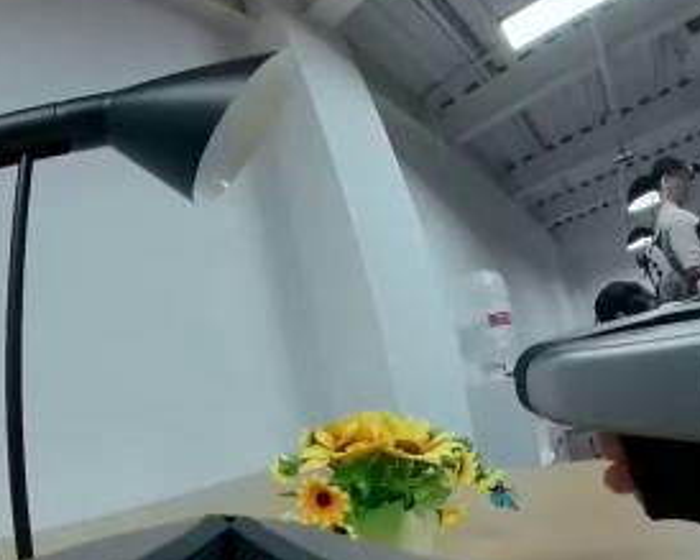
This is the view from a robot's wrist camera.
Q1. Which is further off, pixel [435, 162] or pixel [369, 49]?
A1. pixel [435, 162]

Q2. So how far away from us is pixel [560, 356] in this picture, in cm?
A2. 12 cm

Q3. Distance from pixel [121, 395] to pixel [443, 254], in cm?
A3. 222 cm

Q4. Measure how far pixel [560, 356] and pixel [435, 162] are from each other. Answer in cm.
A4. 322 cm

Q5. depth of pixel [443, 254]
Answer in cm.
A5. 262 cm

